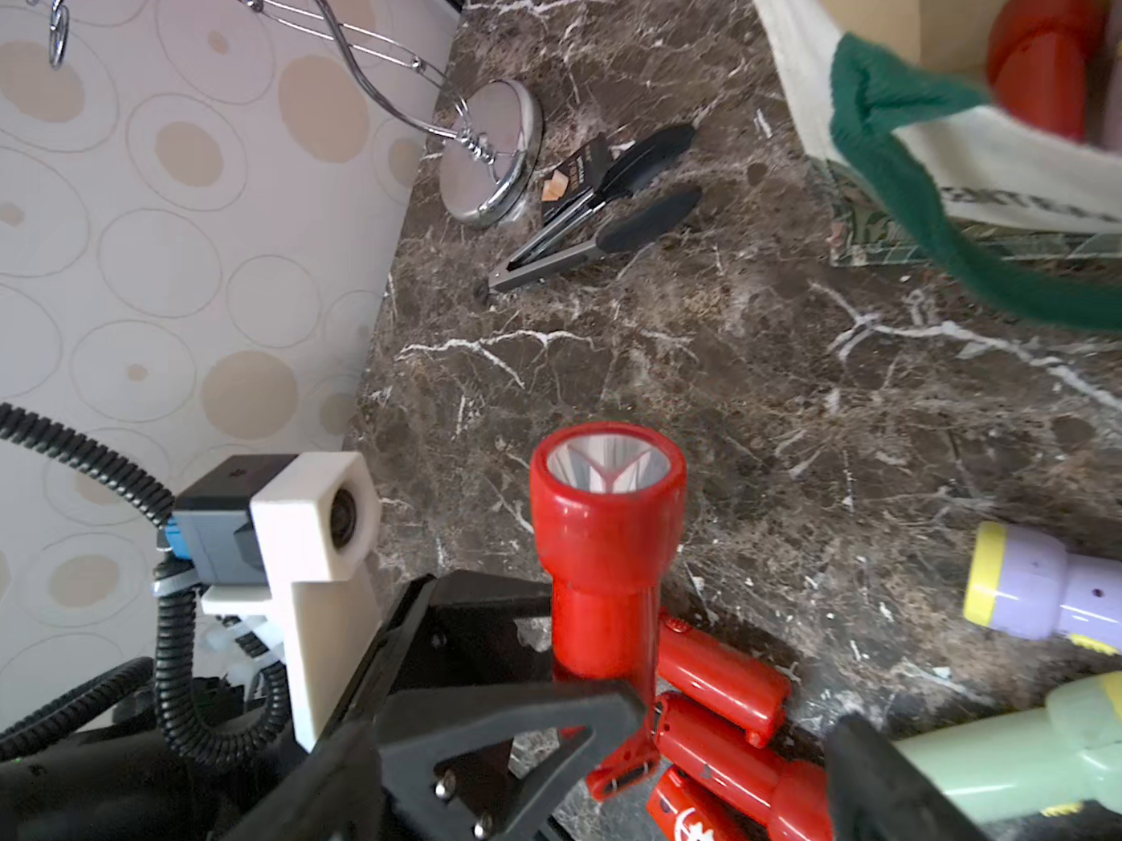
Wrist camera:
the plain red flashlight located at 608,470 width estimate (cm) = 4
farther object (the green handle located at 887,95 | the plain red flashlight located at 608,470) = plain red flashlight
